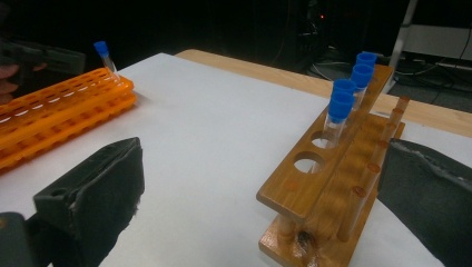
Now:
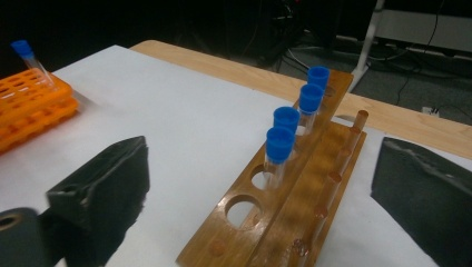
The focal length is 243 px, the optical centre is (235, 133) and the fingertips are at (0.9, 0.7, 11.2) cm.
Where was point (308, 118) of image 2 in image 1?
[359, 94]
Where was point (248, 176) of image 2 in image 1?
[309, 138]
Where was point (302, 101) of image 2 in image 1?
[355, 77]
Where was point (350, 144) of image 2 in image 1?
[388, 132]
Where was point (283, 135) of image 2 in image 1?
[343, 98]
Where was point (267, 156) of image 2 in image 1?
[329, 116]
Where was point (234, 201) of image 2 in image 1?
[298, 158]
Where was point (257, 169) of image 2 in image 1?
[315, 135]
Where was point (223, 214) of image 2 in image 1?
[291, 162]
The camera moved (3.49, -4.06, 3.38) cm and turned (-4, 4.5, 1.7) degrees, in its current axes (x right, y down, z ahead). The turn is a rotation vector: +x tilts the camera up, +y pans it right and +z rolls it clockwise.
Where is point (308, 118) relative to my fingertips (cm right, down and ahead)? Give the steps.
Same point in image 1: (359, 94)
Lens distortion: small
With the camera's turn undone = (359, 94) rotated by (4, -4.5, -1.7) degrees = (336, 75)
Disparity in y = 75 − 118 = -43 px
Pixels from centre = 75 − 133 = -58 px
Depth = (focal length × move down − pixels from centre × move ahead) / disparity = (243 × (-4.06) − (-58) × 3.38) / (-43) = (-986.58 − (-196.04)) / (-43) = -790.54 / (-43) = 18.4 cm
Right of the camera = (x − centre x) × depth / focal length = (308 − 235) × 18.4 / 243 = 5.5 cm
Down from the camera = (y − centre y) × depth / focal length = (118 − 133) × 18.4 / 243 = -1.1 cm
From the fingertips = (right, down, depth) − fingertips = (5.5, -1.1, 18.4) − (0.9, 0.7, 11.2) = (4.6, -1.8, 7.2) cm
Is that point where the fingertips would close? no
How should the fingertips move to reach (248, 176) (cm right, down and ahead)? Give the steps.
Same point in image 1: (309, 138)
Lens distortion: small
With the camera's turn undone = (309, 138) rotated by (4, -4.5, -1.7) degrees = (289, 119)
Disparity in y = 119 − 176 = -57 px
Pixels from centre = 119 − 133 = -14 px
Depth = (focal length × move down − pixels from centre × move ahead) / disparity = (243 × (-4.06) − (-14) × 3.38) / (-57) = (-986.58 − (-47.32)) / (-57) = -939.26 / (-57) = 16.5 cm
Right of the camera = (x − centre x) × depth / focal length = (248 − 235) × 16.5 / 243 = 0.9 cm
Down from the camera = (y − centre y) × depth / focal length = (176 − 133) × 16.5 / 243 = 2.9 cm
From the fingertips = (right, down, depth) − fingertips = (0.9, 2.9, 16.5) − (0.9, 0.7, 11.2) = (0.0, 2.2, 5.3) cm
Is that point where the fingertips would close? no
